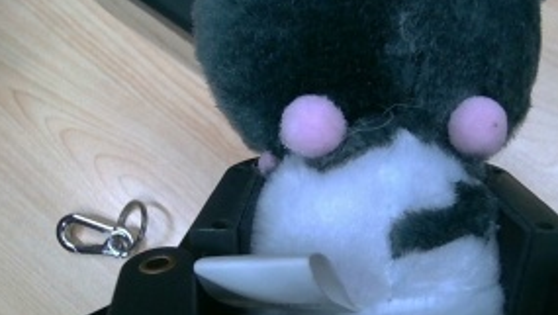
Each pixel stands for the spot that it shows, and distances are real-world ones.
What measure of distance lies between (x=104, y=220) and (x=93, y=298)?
0.045 meters

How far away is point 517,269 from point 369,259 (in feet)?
0.097

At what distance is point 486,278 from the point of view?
7.0cm

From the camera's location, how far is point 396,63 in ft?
0.210

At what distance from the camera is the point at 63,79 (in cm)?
29.0

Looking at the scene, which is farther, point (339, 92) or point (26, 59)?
point (26, 59)

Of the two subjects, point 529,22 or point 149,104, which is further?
point 149,104

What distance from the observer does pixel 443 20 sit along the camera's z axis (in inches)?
2.45

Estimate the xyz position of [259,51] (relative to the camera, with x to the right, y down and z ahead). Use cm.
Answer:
(-0.3, -1.7, 7.0)

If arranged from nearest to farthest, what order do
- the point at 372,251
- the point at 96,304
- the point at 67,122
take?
1. the point at 372,251
2. the point at 96,304
3. the point at 67,122

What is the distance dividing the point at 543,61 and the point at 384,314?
0.740 feet

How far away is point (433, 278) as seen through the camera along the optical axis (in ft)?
0.211

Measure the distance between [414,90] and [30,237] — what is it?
275mm

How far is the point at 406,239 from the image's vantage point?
6.3cm

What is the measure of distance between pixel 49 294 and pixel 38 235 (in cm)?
3.6

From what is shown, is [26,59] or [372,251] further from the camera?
[26,59]

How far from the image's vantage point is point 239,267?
0.213ft

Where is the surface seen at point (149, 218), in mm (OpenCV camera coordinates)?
(-75, 36, 258)

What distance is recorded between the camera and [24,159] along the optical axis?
0.933 ft

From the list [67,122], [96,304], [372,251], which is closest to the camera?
[372,251]

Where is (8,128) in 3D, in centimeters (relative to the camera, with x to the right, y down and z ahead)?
(-17.0, -1.8, 29.1)

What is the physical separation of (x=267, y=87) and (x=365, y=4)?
2.0 cm

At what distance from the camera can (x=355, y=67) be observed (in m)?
0.065
